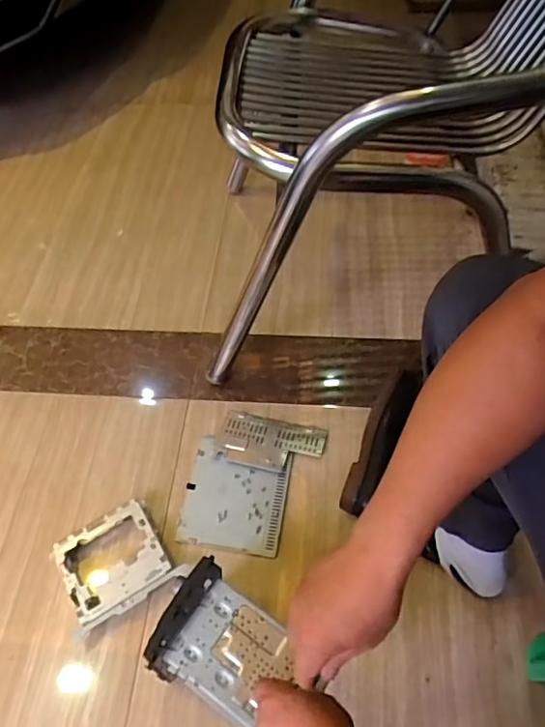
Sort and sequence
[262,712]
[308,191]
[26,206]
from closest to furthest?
1. [262,712]
2. [308,191]
3. [26,206]

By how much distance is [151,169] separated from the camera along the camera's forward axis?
1361 millimetres

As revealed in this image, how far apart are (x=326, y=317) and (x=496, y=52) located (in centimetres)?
62.8

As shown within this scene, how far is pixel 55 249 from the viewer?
1163mm

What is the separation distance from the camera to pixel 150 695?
72.1 centimetres

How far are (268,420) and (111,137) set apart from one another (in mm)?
876

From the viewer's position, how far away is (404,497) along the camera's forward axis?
1.367 feet

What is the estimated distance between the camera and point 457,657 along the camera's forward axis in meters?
0.733

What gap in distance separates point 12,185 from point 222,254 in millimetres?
561

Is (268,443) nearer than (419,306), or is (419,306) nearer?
(268,443)

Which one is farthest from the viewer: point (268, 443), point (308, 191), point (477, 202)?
point (268, 443)

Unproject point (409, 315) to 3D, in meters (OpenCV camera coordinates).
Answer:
(0.281, -0.098, 1.125)

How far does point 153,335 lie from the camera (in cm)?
107.4

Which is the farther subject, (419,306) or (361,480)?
(419,306)

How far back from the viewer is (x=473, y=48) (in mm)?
1039

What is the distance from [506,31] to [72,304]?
0.999 meters

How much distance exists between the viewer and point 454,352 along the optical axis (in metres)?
0.431

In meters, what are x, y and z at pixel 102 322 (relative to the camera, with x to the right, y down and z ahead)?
(-0.339, -0.082, 1.094)

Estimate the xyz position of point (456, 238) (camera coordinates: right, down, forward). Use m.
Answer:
(0.436, -0.296, 1.294)

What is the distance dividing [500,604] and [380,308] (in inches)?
23.31

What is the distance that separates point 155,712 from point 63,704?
0.122 metres

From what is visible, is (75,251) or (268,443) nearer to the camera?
(268,443)

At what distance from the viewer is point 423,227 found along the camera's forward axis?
1323 millimetres
